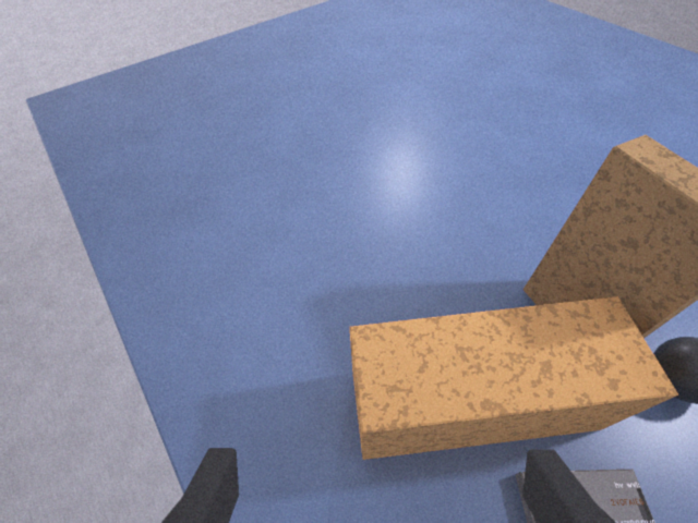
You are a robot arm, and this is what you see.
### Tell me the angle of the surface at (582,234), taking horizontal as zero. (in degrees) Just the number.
90

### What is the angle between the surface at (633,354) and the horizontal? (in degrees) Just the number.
0

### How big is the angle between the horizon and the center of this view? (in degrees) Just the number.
54

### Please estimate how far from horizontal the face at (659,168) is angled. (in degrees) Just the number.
1

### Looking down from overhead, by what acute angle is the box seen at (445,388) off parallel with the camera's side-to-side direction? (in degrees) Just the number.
6

